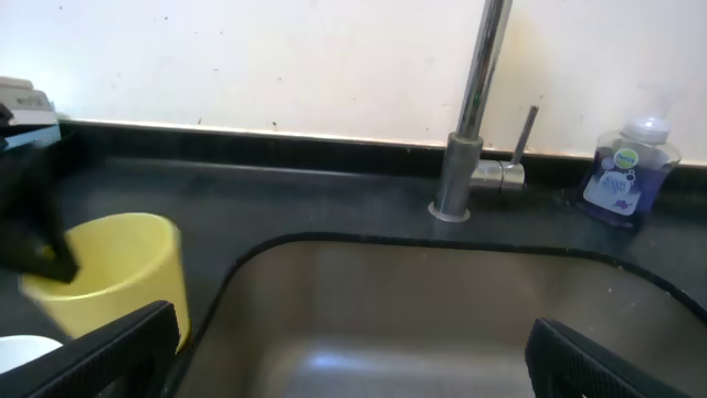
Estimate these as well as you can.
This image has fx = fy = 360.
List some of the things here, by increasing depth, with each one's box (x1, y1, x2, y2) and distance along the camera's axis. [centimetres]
yellow cup: [22, 213, 190, 350]; 24.2 cm
metal faucet: [429, 0, 538, 222]; 38.7 cm
stainless steel sink: [177, 242, 707, 398]; 41.1 cm
soap dispenser bottle: [576, 117, 680, 229]; 41.6 cm

